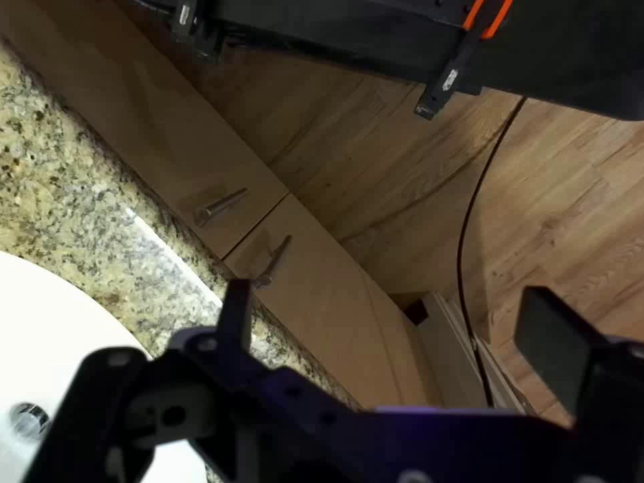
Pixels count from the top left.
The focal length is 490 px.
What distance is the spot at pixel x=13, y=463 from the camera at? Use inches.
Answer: Around 18.0 in.
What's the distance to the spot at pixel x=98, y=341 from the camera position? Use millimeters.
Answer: Around 431 mm.
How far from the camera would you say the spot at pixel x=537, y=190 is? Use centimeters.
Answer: Around 129.3 cm.
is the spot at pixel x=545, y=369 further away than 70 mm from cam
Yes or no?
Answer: Yes.
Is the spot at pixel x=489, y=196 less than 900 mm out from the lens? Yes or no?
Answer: No.
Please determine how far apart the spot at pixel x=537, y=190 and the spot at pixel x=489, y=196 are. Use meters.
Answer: Around 0.120 m.
